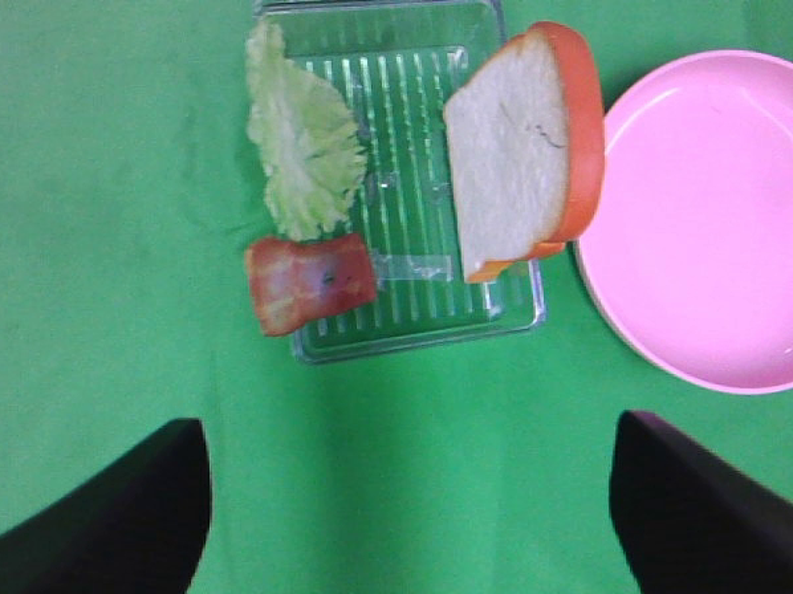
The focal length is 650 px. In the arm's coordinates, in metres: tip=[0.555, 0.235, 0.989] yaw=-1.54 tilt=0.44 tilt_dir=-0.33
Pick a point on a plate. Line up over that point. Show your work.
Plate: at (704, 251)
Where the gripper would land: (324, 363)
Gap right in the image ≈ 0.236 m
Gap up in the image ≈ 0.073 m
Image right, in the arm's axes = (cos(yaw), sin(yaw)) = (cos(-1.54), sin(-1.54)) = (0.031, -1.000)
Image up, in the arm's axes = (-sin(yaw), cos(yaw)) = (1.000, 0.031)
Move = gap right × image right + gap up × image up = 0.236 × (0.031, -1.000) + 0.073 × (1.000, 0.031) = (0.080, -0.234) m
New position = tip + move = (0.555, 0.235) + (0.080, -0.234) = (0.635, 0.001) m
Length of the move = √(0.080² + (-0.234)²) = 0.247 m
Lined up already (within 0.02 m)? 0.247 ≥ 0.02, so no
